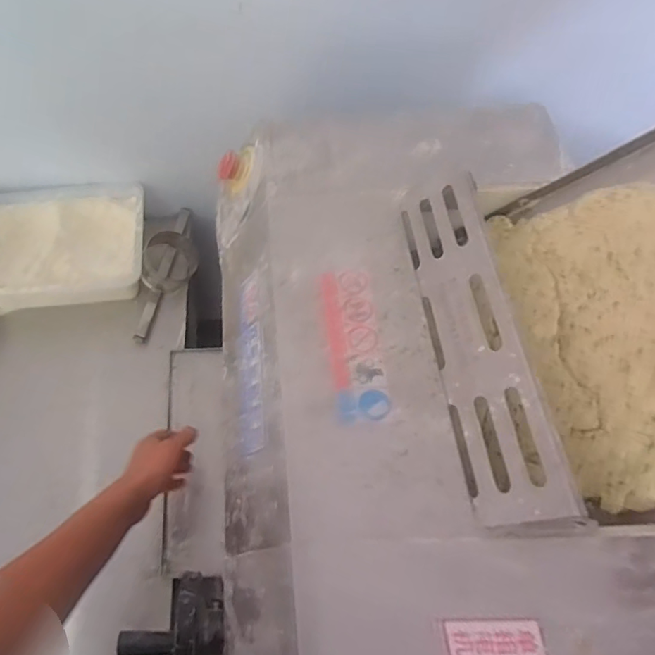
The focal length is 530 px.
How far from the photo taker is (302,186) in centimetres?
58.8

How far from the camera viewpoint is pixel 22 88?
0.940 m

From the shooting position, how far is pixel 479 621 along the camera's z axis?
0.418 m

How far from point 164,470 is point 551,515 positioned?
1.351 ft

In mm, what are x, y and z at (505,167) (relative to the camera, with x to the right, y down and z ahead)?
(191, -181, 614)

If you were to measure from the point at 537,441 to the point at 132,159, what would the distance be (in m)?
1.134

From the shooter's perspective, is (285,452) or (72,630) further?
(72,630)

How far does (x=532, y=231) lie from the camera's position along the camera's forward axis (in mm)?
600

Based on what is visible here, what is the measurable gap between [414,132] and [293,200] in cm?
18.8

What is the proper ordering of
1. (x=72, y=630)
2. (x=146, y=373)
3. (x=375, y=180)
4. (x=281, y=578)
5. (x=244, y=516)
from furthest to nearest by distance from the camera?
(x=146, y=373) → (x=72, y=630) → (x=375, y=180) → (x=244, y=516) → (x=281, y=578)

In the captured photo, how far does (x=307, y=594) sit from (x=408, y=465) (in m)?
0.128

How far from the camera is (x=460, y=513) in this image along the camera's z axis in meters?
0.449

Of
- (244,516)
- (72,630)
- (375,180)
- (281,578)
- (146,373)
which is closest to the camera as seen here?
(281,578)

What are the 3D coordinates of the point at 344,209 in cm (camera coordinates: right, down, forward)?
(1.4, -13.1, 58.1)

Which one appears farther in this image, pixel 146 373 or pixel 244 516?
pixel 146 373

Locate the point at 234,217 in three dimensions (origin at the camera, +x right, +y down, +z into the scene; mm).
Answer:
(-122, -141, 650)

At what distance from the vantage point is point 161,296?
961 mm

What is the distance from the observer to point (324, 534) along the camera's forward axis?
43.6 cm

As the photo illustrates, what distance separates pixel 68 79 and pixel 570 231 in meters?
1.011

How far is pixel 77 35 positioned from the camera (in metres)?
0.980

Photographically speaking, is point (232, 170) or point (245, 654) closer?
point (245, 654)

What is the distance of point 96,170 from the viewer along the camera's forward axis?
1.166m

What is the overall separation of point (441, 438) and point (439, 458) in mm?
16
